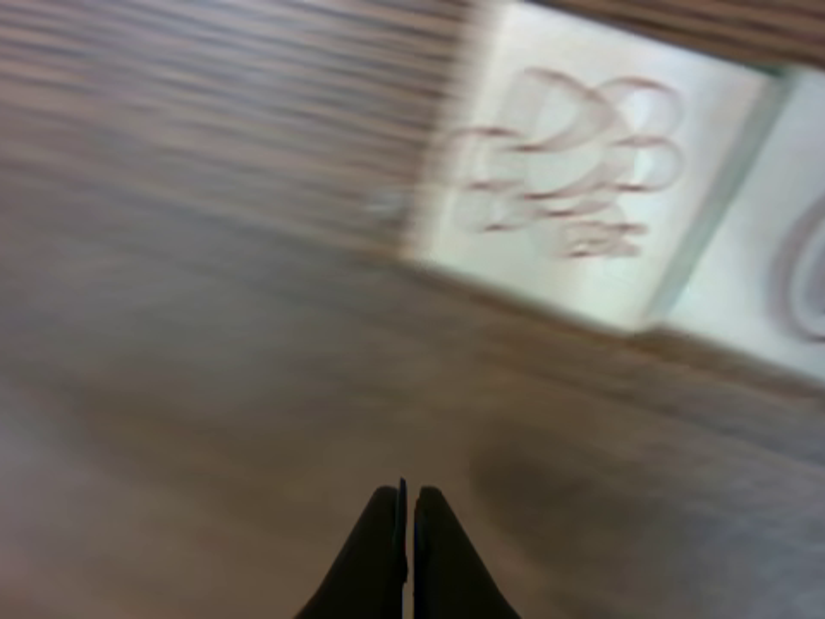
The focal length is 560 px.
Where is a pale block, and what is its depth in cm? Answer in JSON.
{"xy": [595, 121], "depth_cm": 5.8}
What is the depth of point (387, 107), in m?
0.092
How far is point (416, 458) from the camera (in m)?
0.119
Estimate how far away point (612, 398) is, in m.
0.103
